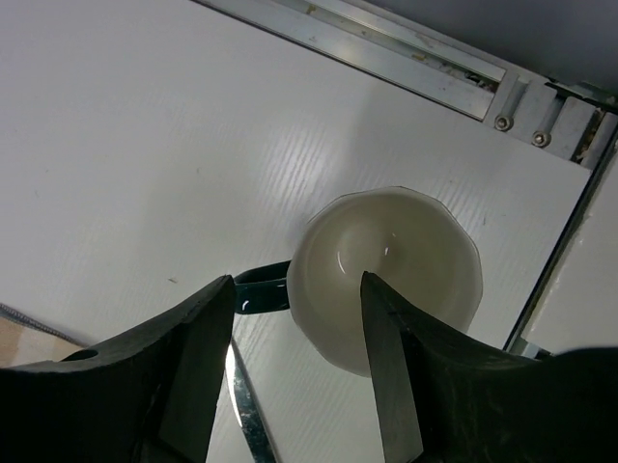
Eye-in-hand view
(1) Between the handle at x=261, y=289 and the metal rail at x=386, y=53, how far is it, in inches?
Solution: 7.9 inches
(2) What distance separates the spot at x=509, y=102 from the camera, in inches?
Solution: 10.8 inches
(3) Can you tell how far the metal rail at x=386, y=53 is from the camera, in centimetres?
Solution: 27.7 centimetres
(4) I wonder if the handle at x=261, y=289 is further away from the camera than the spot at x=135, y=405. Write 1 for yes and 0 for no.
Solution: 1
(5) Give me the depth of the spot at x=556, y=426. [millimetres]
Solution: 37 millimetres
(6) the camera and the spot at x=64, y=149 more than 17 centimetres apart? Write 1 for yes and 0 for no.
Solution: 1
